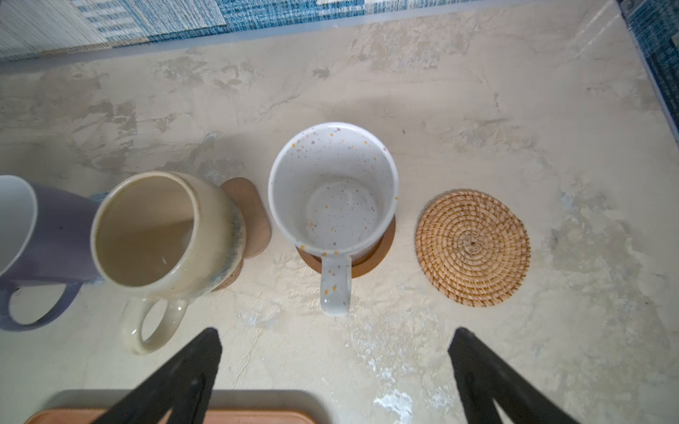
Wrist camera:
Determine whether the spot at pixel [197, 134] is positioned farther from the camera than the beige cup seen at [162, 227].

Yes

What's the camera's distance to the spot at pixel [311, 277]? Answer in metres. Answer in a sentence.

In this image, the depth of the spot at pixel [311, 277] is roughly 0.249m.

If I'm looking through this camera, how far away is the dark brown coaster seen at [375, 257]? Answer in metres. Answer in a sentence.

From the viewpoint of this photo, the dark brown coaster seen at [375, 257] is 0.238m away.

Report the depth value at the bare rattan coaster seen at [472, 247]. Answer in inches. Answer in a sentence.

Relative to the camera, the bare rattan coaster seen at [472, 247] sits at a depth of 9.3in.

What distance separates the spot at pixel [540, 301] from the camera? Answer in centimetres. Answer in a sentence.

Relative to the camera, the spot at pixel [540, 301] sits at a depth of 22.4cm.

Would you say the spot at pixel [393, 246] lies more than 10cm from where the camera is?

Yes

